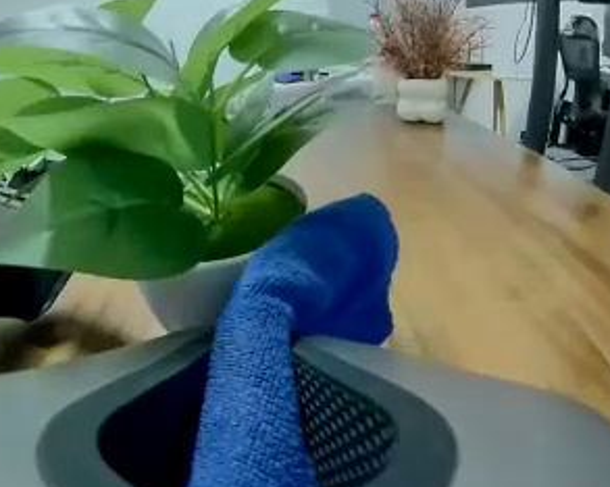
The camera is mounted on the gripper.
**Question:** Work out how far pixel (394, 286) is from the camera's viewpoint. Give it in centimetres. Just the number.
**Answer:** 21.8

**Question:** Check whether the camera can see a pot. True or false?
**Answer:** true

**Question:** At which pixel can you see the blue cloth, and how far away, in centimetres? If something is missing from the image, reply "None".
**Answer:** (261, 408), 8.0 centimeters

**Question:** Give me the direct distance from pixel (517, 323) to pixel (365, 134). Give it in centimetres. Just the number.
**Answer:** 40.6

